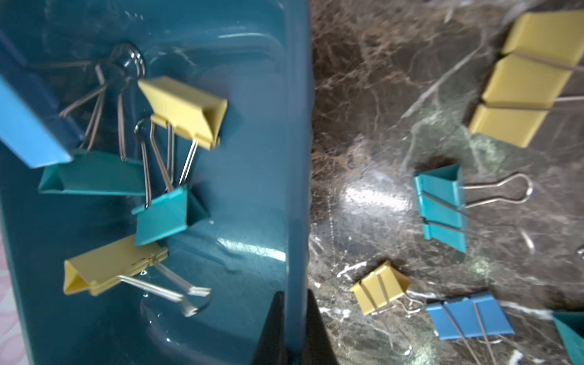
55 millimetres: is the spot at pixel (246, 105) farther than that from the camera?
yes
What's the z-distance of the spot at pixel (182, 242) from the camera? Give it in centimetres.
~15.7 centimetres
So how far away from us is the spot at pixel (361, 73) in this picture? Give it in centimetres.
~13.2 centimetres
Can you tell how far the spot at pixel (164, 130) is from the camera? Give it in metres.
~0.142 metres
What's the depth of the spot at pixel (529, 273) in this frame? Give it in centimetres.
~15.4 centimetres
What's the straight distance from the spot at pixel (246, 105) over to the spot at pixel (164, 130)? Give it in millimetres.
~63 millimetres
